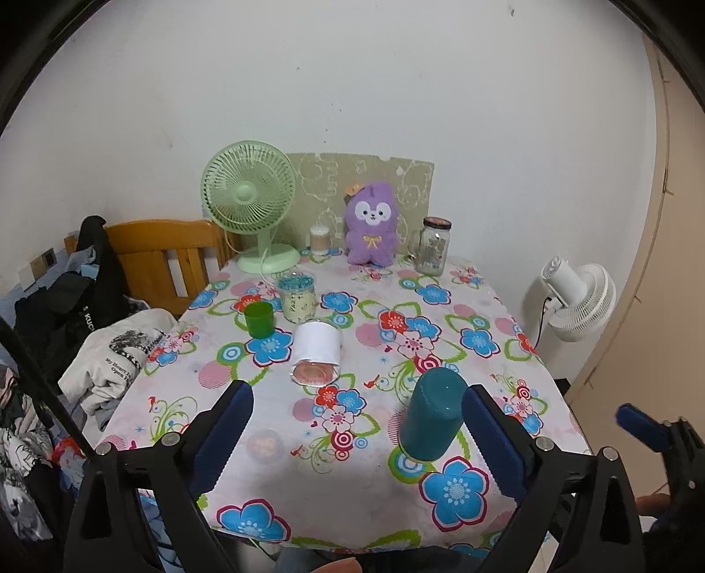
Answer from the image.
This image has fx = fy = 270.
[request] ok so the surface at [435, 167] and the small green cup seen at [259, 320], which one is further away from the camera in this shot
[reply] The surface at [435, 167] is the farther one.
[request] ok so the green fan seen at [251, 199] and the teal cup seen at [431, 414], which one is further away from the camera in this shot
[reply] The green fan is the farther one.
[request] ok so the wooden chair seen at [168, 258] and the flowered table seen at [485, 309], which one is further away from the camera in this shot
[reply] The wooden chair is the farther one.
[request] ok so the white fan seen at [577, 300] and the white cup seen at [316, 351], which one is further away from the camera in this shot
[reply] The white fan is the farther one.
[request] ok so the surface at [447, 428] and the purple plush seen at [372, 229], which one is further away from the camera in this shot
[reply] The purple plush seen at [372, 229] is the farther one.
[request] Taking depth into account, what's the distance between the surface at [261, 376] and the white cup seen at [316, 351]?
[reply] Around 10 centimeters.
